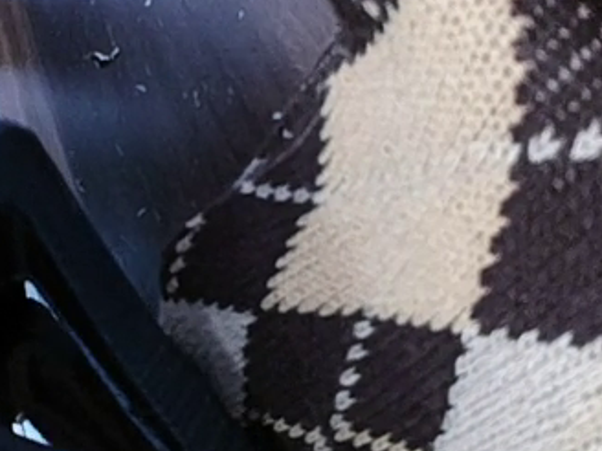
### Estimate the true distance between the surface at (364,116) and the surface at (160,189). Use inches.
Approximately 2.9 in.

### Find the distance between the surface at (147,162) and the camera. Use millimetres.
Approximately 135 mm.

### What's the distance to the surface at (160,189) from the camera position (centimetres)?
Approximately 13.1 cm.

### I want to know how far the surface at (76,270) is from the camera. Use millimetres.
Approximately 91 mm.

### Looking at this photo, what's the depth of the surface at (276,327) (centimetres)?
Approximately 8.2 cm.

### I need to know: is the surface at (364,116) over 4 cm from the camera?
Yes.

